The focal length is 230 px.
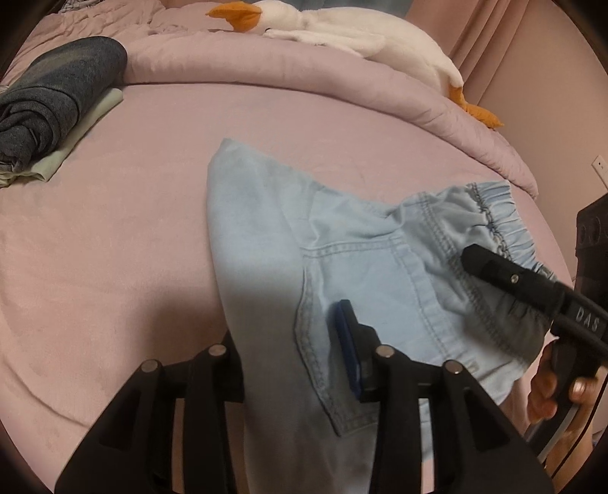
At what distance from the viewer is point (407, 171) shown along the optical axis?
25.4 centimetres

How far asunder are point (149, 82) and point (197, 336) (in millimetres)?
380

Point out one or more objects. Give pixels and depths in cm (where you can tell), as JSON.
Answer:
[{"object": "back pocket", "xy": [361, 314]}, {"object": "pants", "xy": [342, 258], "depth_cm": 13.7}, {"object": "pink bed", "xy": [113, 227], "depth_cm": 11.9}]

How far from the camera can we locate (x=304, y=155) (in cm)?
21.0

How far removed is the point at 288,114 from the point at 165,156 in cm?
15.7

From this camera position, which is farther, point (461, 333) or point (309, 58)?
point (309, 58)

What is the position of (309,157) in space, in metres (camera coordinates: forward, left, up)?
(0.210, -0.004, 0.085)

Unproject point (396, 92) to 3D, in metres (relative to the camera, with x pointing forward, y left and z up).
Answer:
(0.323, -0.161, 0.273)

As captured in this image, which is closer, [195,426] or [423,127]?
[195,426]

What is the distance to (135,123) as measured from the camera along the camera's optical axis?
0.182 m

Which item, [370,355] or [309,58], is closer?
[370,355]

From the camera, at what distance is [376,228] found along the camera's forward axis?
0.153 m

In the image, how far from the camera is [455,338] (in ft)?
0.395

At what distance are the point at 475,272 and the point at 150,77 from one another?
0.449 m

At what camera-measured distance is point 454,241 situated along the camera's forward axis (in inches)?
5.46

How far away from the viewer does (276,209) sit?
0.123 metres

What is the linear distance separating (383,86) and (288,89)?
0.166 m

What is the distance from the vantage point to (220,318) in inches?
4.45
